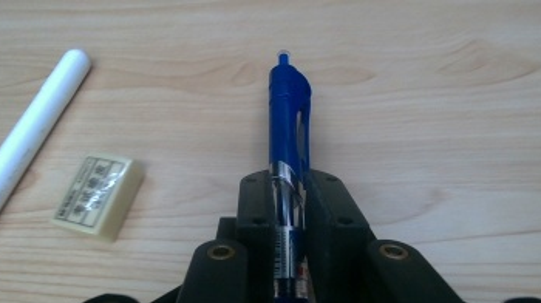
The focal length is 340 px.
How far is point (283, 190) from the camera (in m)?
0.09
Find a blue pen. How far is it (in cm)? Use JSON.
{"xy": [288, 99], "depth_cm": 10.8}
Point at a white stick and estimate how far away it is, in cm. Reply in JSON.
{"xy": [3, 166], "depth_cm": 14.2}
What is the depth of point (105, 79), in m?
0.17
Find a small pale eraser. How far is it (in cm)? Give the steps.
Location: (96, 194)
Edges: (83, 231), (118, 156)
Apparent span = sqrt((118 - 83)**2 + (231 - 156)**2) = 83 px
True span ~ 3.1 cm
Depth = focal length * true span / apparent span = 340 * 3.1 / 83 = 12.7 cm
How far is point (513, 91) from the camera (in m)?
0.14
